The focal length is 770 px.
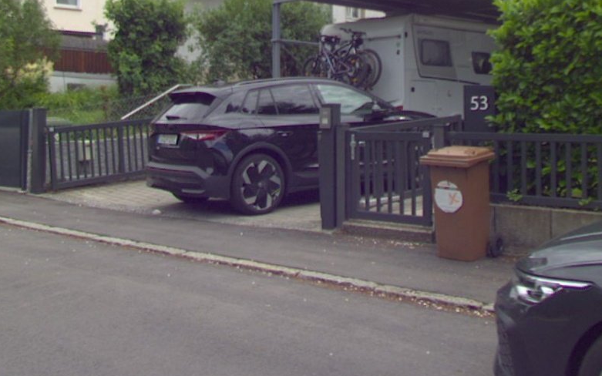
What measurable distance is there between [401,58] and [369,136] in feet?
20.3

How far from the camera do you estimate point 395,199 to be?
28.9ft

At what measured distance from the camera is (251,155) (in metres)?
9.18

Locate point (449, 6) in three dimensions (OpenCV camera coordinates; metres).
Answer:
(3.02, -3.57, 15.47)

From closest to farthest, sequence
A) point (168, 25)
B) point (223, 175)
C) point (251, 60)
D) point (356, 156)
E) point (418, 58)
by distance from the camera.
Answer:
point (356, 156) < point (223, 175) < point (418, 58) < point (168, 25) < point (251, 60)

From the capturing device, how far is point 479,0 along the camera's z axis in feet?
50.3

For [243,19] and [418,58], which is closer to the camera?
[418,58]

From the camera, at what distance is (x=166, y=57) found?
52.7ft

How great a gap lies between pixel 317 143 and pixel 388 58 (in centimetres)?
611

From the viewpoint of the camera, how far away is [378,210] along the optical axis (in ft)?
28.4

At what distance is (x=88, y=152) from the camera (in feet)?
38.7

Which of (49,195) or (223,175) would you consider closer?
(223,175)

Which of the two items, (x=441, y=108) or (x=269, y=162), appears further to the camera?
(x=441, y=108)

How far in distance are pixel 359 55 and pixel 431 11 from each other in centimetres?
318

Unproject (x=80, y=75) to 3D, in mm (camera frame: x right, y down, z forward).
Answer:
(-7751, -3793, 26410)

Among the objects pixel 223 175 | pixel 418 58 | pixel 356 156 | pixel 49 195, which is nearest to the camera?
pixel 356 156

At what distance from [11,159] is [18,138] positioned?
36 centimetres

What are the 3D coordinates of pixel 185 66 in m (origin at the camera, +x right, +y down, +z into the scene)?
(-2.53, -2.56, 16.53)

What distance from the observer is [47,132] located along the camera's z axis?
11.1 meters

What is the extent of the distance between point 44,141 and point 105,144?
3.52m

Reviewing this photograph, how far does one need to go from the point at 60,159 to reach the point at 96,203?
52.4 inches

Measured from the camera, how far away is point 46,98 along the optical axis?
74.2 feet

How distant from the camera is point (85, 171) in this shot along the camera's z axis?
1193cm
